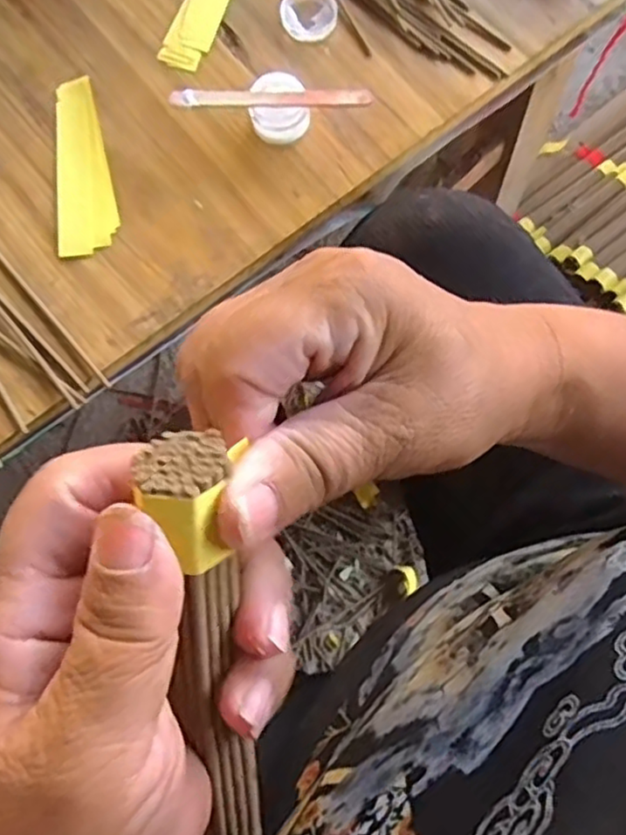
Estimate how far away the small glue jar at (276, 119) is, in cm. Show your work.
Edges: (279, 71), (279, 145)
Actual span ≈ 4.7 cm
Span in pixels = 145 - 71 = 74 px
Focal length ≈ 680 px
Depth = focal length * actual span / span in pixels = 680 * 4.7 / 74 = 43.2 cm
